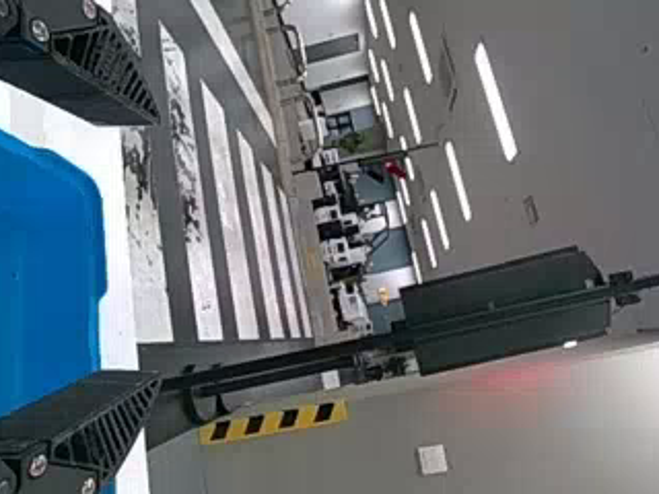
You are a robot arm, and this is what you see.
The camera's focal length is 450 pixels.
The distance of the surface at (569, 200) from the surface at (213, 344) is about 2.9 metres.
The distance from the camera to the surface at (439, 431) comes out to 2.2 metres.
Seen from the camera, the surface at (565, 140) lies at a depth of 3.4 metres.
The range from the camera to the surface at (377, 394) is 2.3 metres.
